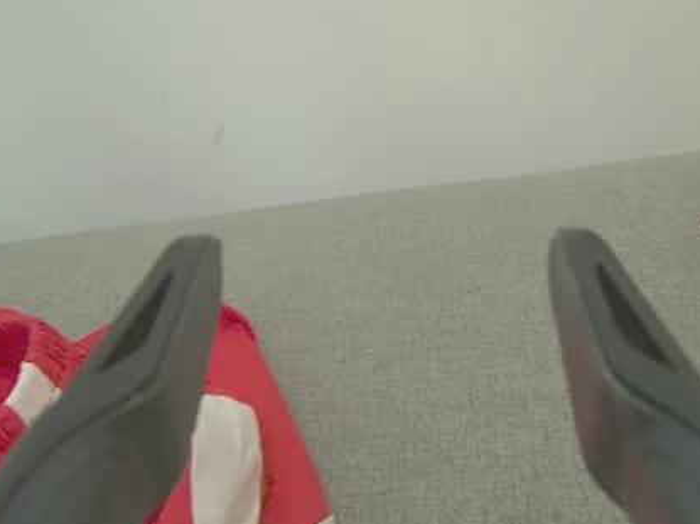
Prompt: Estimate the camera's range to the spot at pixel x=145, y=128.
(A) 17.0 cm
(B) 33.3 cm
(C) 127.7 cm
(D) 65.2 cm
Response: D

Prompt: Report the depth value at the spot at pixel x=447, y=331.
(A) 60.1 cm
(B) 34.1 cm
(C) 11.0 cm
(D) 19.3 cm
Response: B

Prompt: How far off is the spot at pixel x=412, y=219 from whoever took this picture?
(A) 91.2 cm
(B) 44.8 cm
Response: B

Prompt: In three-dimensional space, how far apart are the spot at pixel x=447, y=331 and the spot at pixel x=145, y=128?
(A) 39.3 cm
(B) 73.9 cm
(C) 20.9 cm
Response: A

